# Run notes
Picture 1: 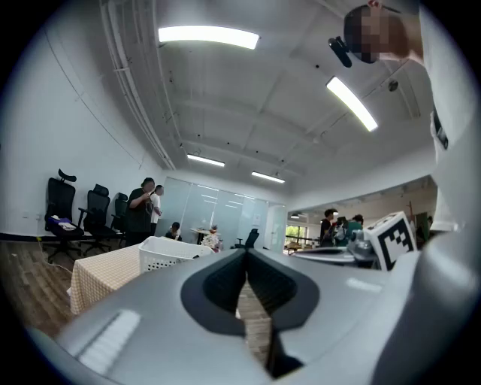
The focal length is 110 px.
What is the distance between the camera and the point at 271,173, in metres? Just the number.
4.79
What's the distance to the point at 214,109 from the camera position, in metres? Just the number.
2.27
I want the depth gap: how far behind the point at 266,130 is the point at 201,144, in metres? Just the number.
0.56
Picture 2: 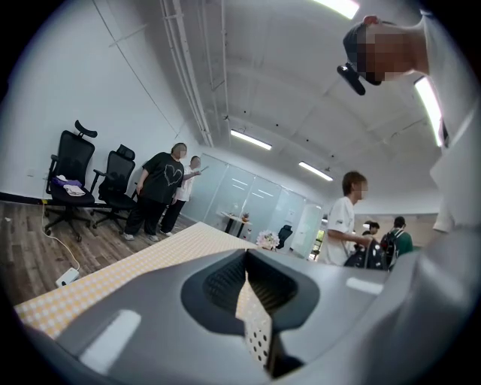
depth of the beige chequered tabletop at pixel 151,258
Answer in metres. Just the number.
0.28
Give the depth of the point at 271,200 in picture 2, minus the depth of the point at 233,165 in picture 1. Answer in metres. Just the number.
-0.86
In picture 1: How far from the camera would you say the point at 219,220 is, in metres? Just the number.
3.96
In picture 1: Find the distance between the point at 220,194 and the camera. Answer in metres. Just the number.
4.21
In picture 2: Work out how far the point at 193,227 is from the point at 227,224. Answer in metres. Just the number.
2.28
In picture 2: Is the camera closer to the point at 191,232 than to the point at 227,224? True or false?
True.
